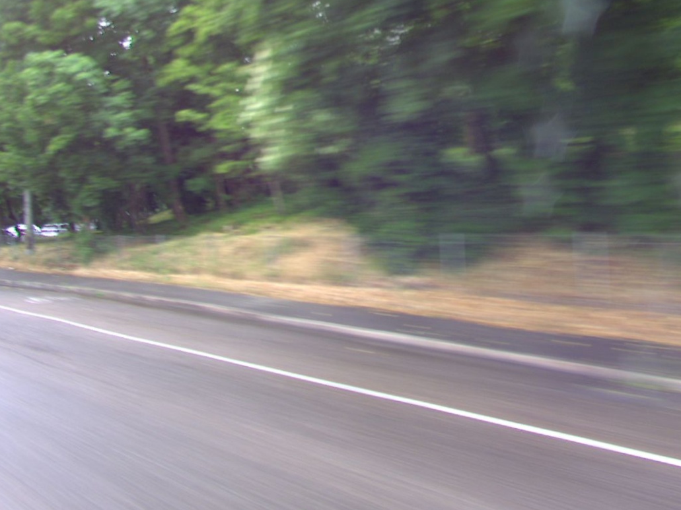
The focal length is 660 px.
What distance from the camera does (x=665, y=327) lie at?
786 centimetres

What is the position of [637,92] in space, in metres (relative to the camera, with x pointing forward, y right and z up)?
(8.11, 3.86, 2.06)

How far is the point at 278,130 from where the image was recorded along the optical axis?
13849mm

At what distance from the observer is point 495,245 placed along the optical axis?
11.2 m

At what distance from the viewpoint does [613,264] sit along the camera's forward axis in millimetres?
9577

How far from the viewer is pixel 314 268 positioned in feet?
46.2

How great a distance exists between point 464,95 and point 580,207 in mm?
2636

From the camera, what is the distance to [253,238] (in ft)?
60.1

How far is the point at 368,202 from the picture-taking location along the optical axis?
12.7 meters

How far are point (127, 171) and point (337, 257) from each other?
1143 cm

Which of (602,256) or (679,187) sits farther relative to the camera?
(602,256)

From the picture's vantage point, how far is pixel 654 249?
9.33 m

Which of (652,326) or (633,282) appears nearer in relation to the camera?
(652,326)

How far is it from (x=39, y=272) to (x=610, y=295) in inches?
868

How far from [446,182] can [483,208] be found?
4850mm

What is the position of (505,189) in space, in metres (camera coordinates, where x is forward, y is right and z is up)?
(15.60, 4.01, 1.55)

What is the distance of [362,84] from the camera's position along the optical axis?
35.1 feet

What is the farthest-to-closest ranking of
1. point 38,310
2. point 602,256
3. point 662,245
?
point 38,310 → point 602,256 → point 662,245

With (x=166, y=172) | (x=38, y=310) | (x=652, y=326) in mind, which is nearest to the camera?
(x=652, y=326)

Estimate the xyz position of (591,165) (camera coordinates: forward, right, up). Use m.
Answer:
(10.79, 4.28, 1.48)

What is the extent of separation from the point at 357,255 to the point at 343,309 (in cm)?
238

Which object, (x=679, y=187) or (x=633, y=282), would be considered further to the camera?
(x=633, y=282)

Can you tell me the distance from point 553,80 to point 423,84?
2413mm
